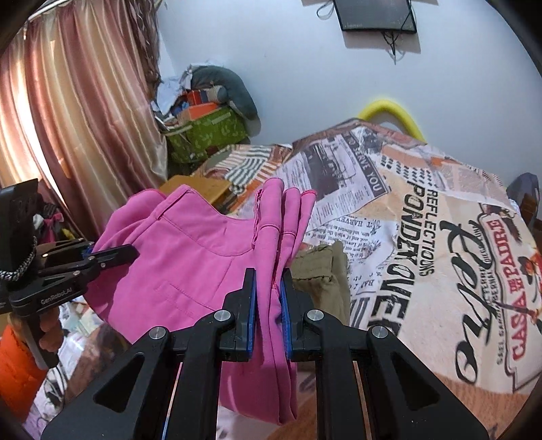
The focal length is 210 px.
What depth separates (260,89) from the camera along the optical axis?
1.220 m

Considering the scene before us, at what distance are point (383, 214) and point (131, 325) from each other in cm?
38.0

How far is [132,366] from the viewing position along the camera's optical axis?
4.7 cm

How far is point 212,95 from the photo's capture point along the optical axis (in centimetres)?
120.0

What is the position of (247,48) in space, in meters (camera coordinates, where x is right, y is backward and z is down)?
(-0.112, -1.025, -1.171)

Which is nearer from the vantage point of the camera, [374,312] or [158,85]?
[374,312]

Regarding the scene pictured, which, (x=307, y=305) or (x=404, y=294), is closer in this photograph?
(x=307, y=305)

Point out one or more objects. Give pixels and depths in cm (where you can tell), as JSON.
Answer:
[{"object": "curtain", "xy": [68, 118]}, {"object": "newspaper-print cover", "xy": [423, 237], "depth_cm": 27.0}, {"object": "olive-green garment", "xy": [322, 274], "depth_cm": 27.2}]

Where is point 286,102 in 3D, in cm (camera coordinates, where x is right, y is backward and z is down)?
(14.1, -120.0, -80.4)

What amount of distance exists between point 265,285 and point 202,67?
1567mm

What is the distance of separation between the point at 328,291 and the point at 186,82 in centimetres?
162.5

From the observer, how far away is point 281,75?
1079 millimetres

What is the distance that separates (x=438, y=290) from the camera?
17.3cm

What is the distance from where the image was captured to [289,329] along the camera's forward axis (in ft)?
0.239

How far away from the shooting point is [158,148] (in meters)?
1.359

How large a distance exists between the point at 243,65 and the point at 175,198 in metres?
1.423

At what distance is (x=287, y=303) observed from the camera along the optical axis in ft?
0.288

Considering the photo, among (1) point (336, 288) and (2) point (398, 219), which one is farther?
(2) point (398, 219)
